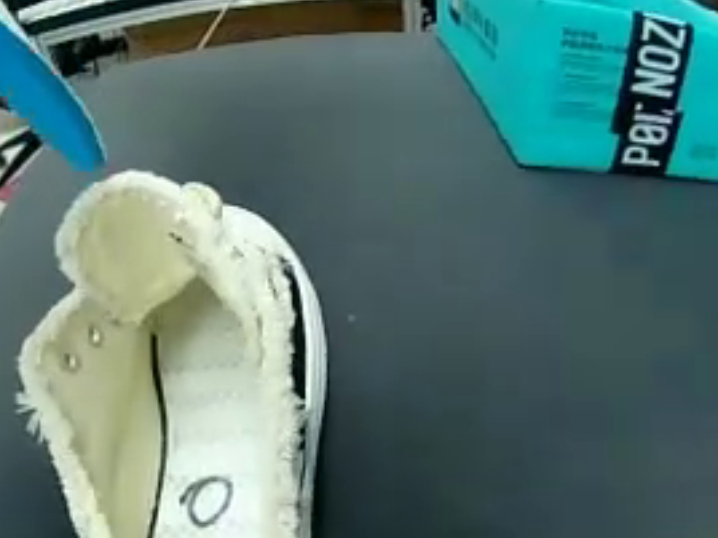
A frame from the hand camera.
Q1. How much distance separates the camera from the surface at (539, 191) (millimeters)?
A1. About 424 mm.

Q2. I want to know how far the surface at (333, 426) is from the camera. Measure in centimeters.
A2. It's about 26.6 cm away.

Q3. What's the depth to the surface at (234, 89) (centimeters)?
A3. Roughly 57.5 cm.

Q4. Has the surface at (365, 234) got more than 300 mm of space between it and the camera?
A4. Yes.

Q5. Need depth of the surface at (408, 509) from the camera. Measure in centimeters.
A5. 23.3 cm.

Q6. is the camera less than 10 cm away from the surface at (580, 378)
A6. No.

